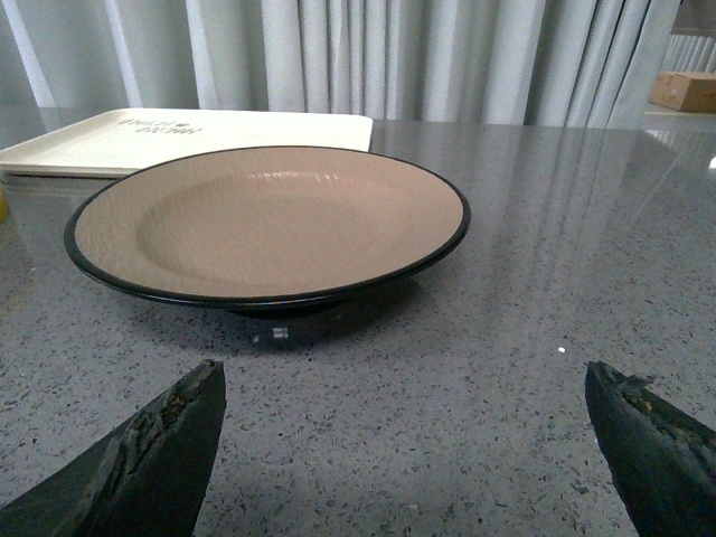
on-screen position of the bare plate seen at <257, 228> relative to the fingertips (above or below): above
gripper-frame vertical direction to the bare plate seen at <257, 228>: down
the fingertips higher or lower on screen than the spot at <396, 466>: higher
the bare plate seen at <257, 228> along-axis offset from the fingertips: 19.5 centimetres
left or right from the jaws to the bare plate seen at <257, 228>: left
